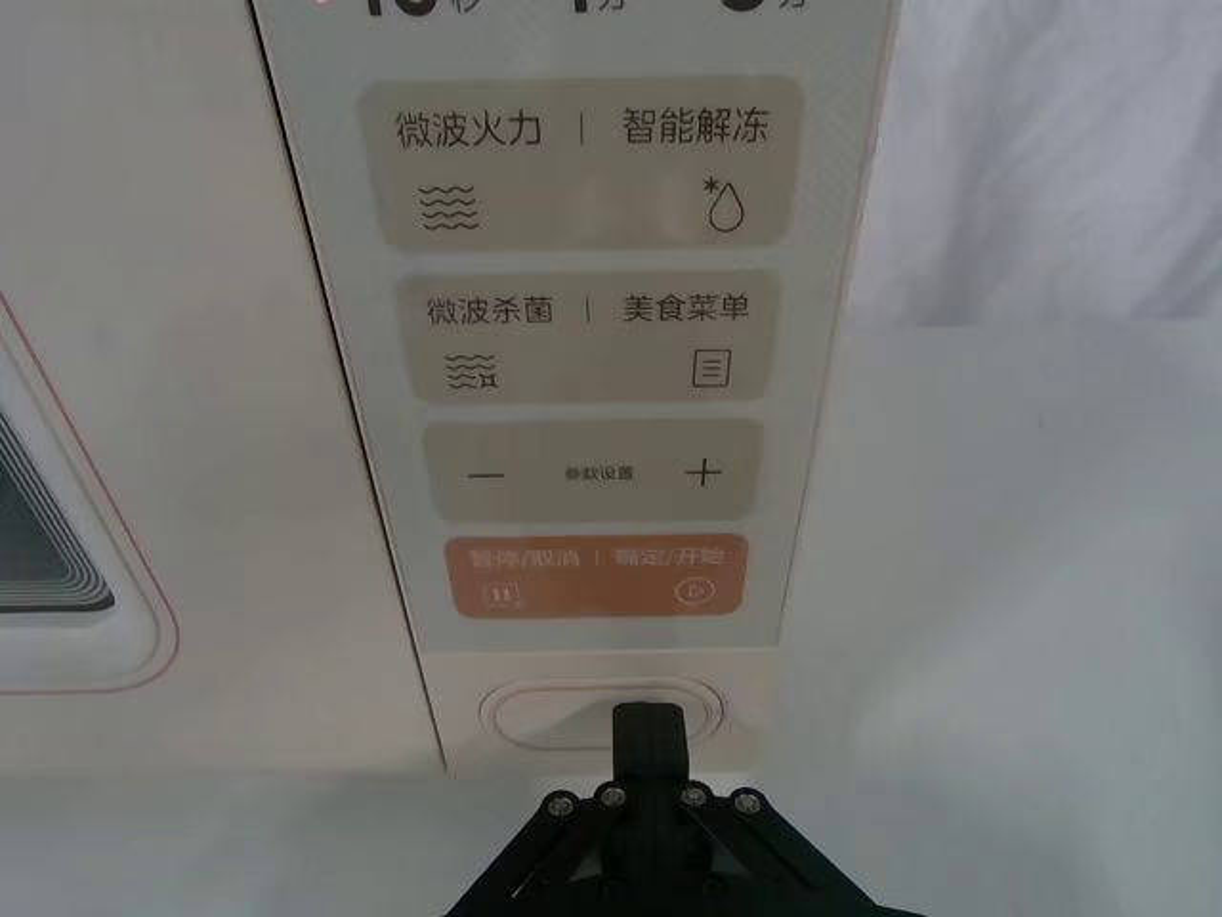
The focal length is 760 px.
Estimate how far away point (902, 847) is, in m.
0.195
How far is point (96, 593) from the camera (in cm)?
15.8
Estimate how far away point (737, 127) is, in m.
0.100
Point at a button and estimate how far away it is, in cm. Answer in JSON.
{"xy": [617, 469], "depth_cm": 13.4}
